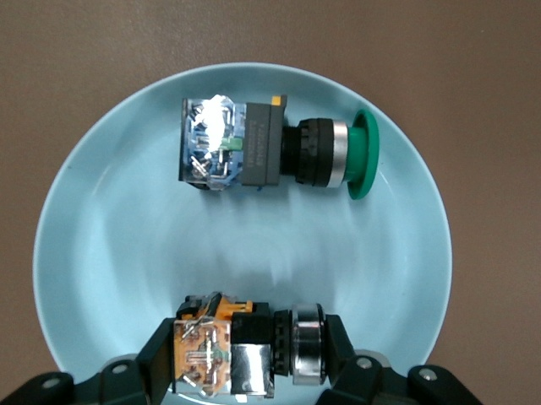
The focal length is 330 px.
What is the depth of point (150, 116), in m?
0.144
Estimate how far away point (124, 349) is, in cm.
16.0
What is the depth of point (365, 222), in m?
0.162
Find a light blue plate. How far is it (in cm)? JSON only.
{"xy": [132, 240], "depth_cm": 15.6}
